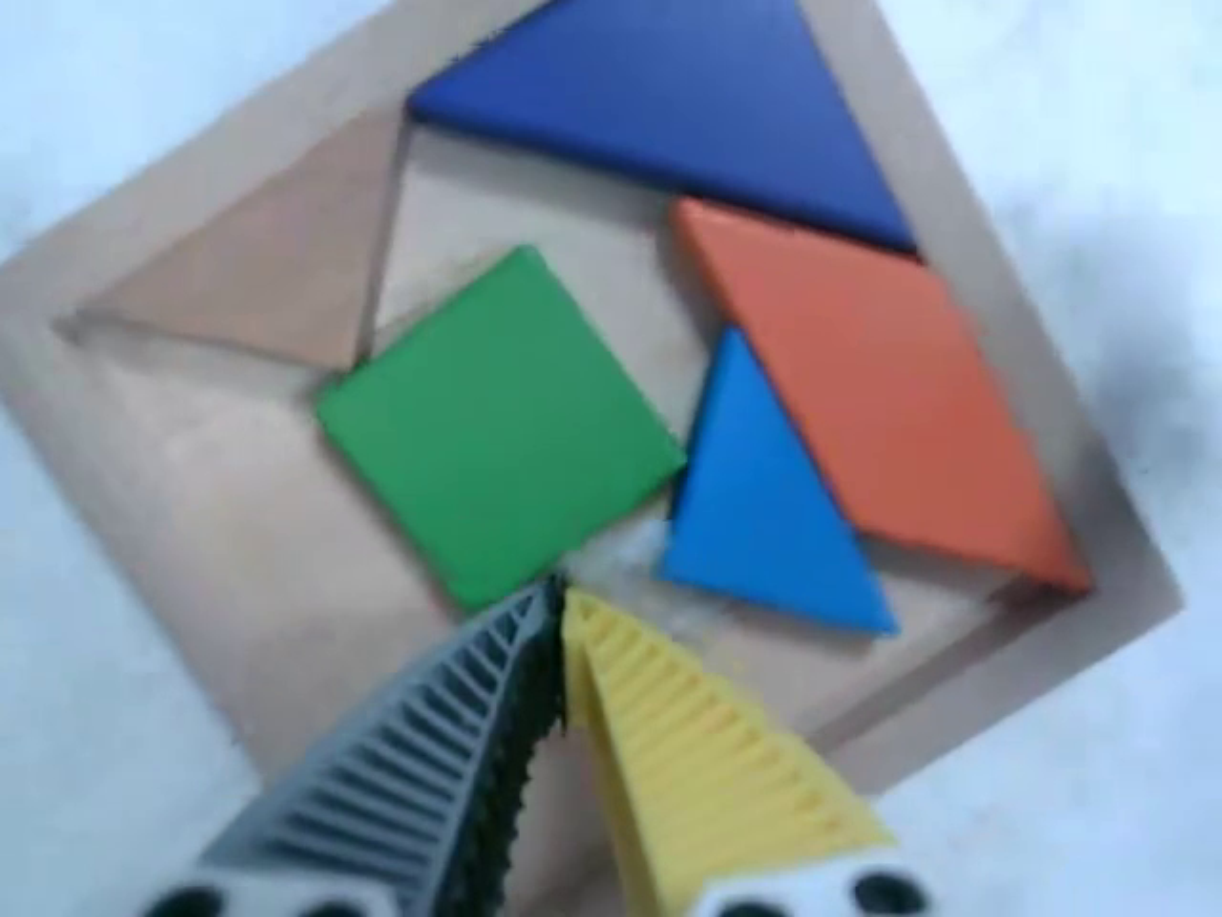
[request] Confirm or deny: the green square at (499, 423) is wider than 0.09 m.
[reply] No.
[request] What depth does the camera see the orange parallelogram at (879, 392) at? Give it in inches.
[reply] 4.5 in.
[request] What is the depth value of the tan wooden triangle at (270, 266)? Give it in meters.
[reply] 0.114 m.
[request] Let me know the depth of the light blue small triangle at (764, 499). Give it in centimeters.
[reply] 11.5 cm.
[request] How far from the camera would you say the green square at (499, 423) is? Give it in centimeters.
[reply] 11.4 cm.
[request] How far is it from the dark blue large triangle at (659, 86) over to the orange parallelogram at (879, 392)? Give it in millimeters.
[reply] 49 mm.
